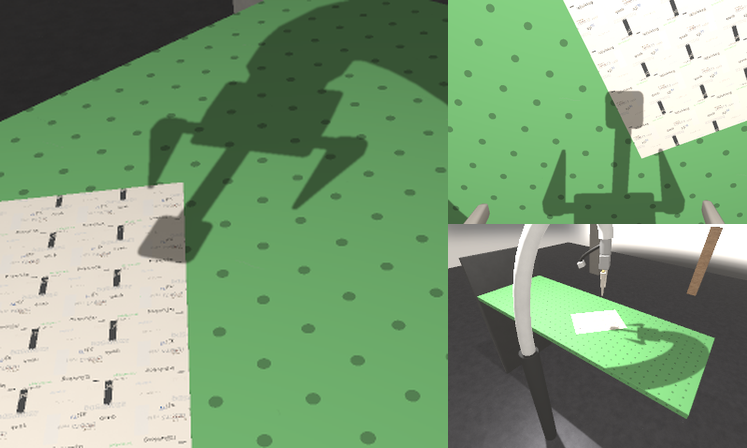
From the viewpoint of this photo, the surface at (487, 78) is 0.366m away.
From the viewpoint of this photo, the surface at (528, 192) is 0.446m away.
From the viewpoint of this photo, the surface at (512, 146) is 0.410m away.
